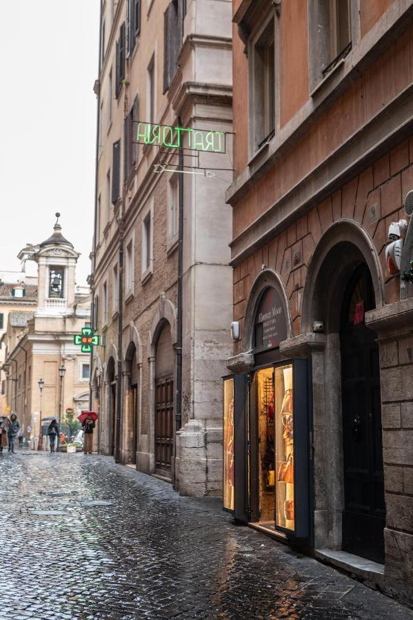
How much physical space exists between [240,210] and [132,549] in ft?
17.3

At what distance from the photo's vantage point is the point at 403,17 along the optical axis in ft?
21.4

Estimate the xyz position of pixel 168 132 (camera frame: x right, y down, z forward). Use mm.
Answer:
(-707, -3309, 14805)

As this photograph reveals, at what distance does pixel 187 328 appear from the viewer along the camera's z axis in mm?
15500

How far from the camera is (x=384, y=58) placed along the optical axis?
7062mm

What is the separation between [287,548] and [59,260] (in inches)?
1825

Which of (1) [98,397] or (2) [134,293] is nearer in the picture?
(2) [134,293]

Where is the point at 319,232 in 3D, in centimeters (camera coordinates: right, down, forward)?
(121, -83, 850)

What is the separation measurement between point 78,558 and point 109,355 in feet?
67.2

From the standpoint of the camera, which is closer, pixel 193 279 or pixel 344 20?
pixel 344 20

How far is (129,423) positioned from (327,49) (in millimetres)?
16731

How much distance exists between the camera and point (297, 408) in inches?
334

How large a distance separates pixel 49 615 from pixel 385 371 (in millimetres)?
3325

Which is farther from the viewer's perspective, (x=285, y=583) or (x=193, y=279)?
(x=193, y=279)

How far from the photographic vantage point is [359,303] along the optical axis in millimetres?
8203

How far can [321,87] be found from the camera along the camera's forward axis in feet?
27.5

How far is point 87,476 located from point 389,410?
533 inches

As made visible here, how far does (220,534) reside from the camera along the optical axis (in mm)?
9758

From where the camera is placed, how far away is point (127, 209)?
23672mm

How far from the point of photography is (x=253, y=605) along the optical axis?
20.1 ft

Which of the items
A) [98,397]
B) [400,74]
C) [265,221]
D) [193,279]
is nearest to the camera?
[400,74]

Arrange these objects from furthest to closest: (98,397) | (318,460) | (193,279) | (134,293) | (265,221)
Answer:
(98,397) > (134,293) > (193,279) > (265,221) > (318,460)

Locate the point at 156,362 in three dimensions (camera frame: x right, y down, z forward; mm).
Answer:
(-1222, 1298, 19547)
